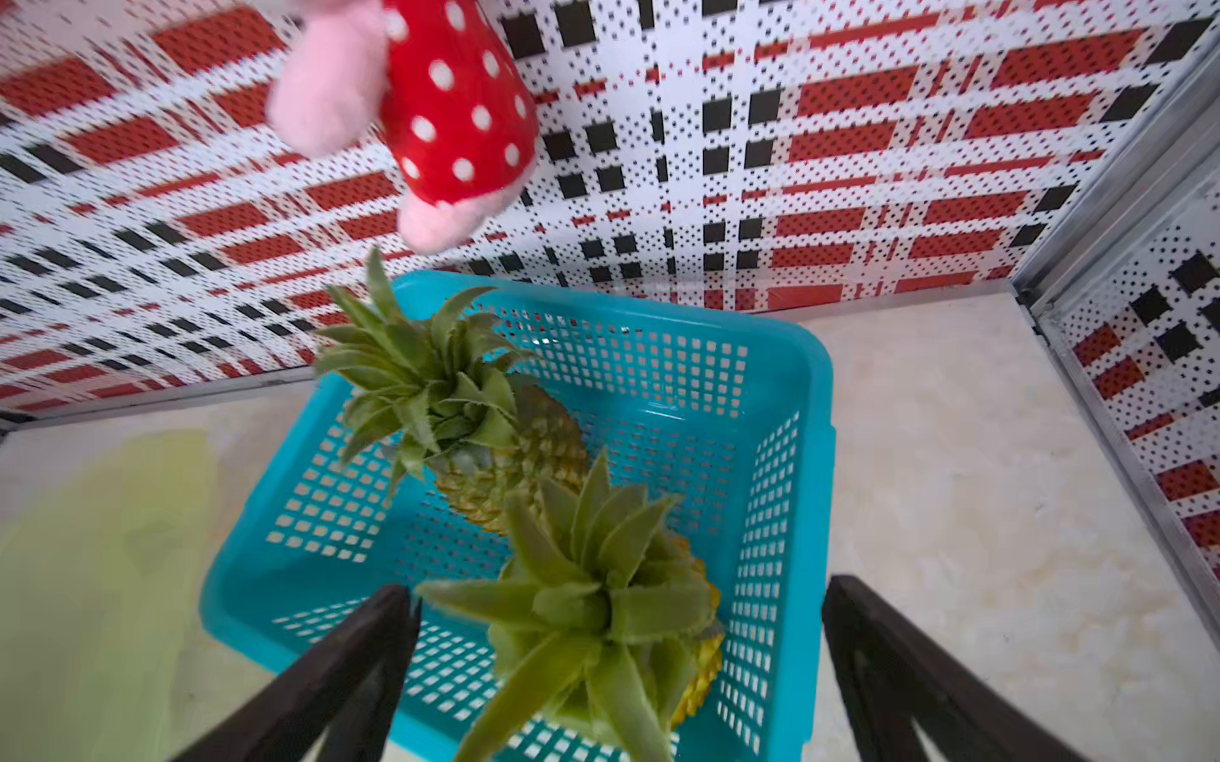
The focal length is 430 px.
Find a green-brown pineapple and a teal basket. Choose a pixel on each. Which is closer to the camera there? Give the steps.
Green-brown pineapple: pixel (480, 424), depth ≈ 22.9 cm
Teal basket: pixel (696, 390), depth ≈ 34.1 cm
Comparison: 22.9 < 34.1
Closer: green-brown pineapple
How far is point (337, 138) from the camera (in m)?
0.155
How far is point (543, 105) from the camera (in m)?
0.281
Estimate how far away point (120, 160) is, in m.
0.298
